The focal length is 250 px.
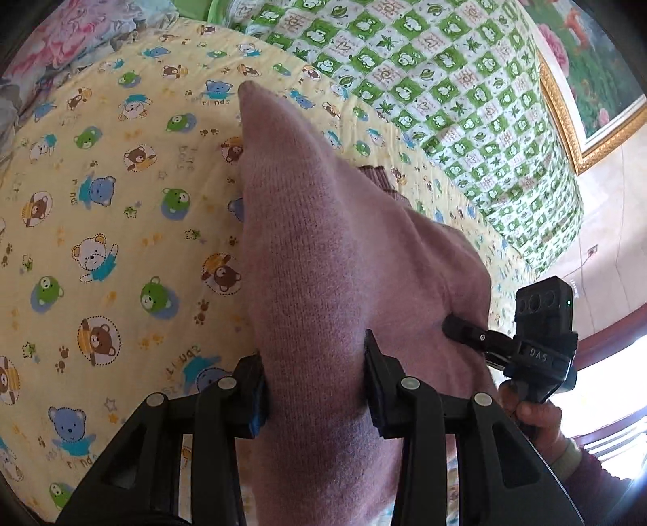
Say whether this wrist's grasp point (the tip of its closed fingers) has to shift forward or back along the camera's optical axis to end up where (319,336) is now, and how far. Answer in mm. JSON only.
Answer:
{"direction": "back", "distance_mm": 44}

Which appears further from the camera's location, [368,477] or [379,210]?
[379,210]

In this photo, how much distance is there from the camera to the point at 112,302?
11.4 cm

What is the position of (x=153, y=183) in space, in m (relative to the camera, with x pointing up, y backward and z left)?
(0.067, -0.150, 0.125)

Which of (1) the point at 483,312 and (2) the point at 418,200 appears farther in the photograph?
(2) the point at 418,200

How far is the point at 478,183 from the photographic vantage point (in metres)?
0.437

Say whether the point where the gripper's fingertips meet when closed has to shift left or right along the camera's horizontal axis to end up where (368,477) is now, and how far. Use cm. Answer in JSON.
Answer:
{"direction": "right", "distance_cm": 2.3}

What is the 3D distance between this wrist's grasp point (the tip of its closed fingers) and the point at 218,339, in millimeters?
68

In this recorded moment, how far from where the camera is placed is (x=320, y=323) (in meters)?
0.088

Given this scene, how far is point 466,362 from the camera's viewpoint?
17.3 cm

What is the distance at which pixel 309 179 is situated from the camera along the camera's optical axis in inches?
4.13

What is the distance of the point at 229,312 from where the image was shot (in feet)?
0.524

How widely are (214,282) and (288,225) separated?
0.091m

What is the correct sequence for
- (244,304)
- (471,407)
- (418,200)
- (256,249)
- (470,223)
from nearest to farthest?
(471,407) < (256,249) < (244,304) < (418,200) < (470,223)

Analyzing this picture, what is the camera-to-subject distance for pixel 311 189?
0.103 metres

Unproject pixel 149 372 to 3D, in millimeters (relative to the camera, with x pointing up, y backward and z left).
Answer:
(-60, -115, 101)

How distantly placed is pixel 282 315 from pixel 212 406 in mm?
41

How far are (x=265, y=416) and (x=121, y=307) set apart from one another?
0.374ft

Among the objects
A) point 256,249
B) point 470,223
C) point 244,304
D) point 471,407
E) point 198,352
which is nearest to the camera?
point 471,407

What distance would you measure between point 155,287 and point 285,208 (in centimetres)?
10.4

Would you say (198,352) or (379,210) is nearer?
(198,352)

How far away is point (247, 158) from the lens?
0.117 metres

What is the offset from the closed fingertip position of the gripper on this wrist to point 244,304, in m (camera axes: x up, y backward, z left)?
(0.013, -0.036, 0.051)

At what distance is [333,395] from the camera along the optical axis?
83 millimetres

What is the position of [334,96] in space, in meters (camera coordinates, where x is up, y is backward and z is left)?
(0.248, -0.287, -0.023)

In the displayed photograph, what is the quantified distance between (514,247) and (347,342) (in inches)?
30.21

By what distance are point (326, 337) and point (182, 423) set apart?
60 mm
